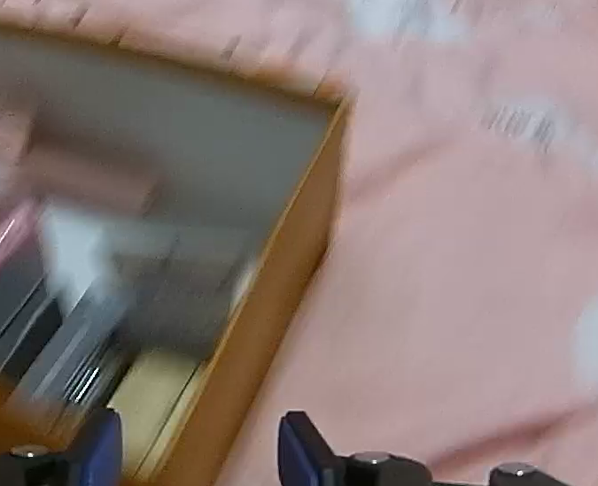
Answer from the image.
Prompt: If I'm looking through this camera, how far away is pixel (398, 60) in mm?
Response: 651

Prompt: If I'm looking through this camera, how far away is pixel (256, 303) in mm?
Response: 250

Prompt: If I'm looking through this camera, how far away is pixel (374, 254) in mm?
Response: 375

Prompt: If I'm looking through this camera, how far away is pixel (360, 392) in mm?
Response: 306

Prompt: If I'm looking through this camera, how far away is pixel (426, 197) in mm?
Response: 417

